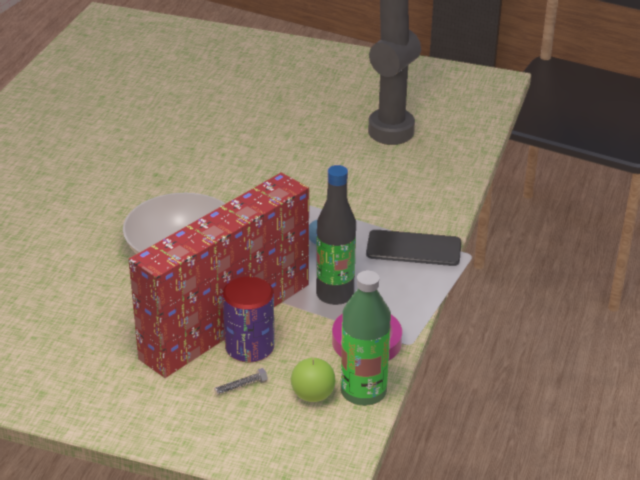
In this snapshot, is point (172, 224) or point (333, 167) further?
point (172, 224)

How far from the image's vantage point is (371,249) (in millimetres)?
2139

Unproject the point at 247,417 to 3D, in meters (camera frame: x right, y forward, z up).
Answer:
(-0.102, 1.840, -0.249)

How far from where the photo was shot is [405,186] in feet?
7.551

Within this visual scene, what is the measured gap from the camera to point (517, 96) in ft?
8.373

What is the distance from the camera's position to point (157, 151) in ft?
7.820

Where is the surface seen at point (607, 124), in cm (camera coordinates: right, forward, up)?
(72.4, 330.3, 29.1)

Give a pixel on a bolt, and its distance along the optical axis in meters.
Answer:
(243, 381), 1.879 meters

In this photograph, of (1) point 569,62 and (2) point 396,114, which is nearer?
(2) point 396,114

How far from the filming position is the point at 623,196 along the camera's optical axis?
3.855 m

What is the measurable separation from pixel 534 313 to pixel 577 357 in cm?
19.0

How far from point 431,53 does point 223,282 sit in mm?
2643

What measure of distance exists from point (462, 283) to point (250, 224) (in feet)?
5.589

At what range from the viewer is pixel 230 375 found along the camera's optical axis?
6.263 ft

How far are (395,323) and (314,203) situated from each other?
367mm

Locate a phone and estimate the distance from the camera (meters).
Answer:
[414, 247], 2.144 meters

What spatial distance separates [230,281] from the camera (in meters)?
1.916

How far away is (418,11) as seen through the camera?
4.433m

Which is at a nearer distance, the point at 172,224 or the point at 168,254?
the point at 168,254
